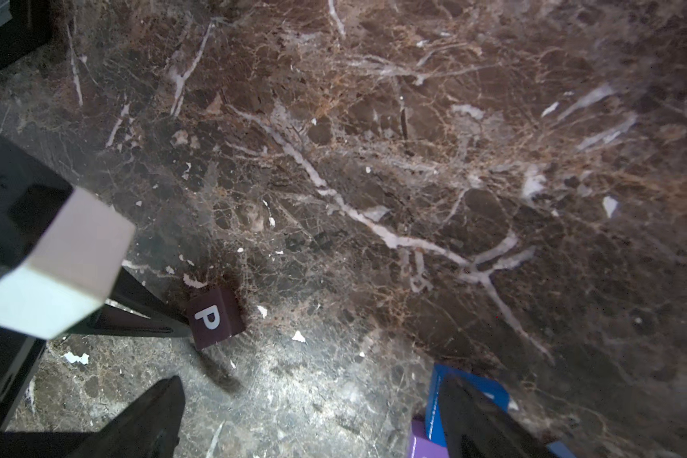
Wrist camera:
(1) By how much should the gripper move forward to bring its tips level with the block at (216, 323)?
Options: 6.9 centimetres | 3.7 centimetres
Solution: 6.9 centimetres
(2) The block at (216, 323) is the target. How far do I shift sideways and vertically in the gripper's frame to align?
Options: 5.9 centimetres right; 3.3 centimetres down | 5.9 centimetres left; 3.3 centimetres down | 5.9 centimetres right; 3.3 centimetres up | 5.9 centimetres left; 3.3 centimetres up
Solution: 5.9 centimetres left; 3.3 centimetres down
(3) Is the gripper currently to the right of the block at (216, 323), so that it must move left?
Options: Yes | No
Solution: Yes
